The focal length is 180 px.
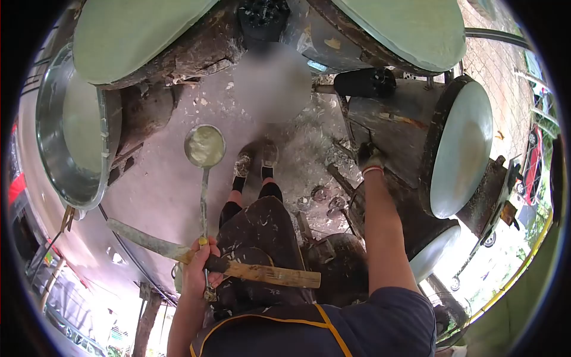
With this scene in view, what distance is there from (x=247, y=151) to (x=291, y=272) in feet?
2.699

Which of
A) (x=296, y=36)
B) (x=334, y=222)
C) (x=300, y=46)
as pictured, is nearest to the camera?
(x=296, y=36)

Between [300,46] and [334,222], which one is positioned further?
[334,222]

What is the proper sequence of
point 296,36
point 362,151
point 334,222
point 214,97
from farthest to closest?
point 334,222
point 214,97
point 362,151
point 296,36

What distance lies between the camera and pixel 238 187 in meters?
1.042

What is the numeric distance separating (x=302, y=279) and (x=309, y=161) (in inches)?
36.32

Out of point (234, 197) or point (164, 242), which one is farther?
point (234, 197)

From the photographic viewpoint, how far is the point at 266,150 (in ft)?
3.410

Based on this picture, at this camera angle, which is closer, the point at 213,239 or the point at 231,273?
the point at 231,273

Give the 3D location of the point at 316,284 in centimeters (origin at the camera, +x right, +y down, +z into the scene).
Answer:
(5.1, 17.9, 27.9)

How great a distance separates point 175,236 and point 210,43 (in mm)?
1469

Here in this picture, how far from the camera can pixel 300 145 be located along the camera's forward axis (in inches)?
42.88

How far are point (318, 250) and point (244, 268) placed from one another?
815mm

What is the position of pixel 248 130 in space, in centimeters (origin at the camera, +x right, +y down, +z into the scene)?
(-22.1, -29.4, 101.6)

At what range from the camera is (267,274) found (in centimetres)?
27.1

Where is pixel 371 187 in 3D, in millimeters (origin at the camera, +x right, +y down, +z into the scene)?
(224, 17, 451)

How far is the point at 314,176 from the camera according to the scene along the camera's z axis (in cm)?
119.9

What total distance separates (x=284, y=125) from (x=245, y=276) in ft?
2.925

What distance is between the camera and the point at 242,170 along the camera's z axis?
103.3 centimetres

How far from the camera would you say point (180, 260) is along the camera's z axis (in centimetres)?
24.4

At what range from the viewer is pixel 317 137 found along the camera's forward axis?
1071mm

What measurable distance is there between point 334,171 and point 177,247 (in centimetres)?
95.9

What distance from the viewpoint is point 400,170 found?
0.472 meters
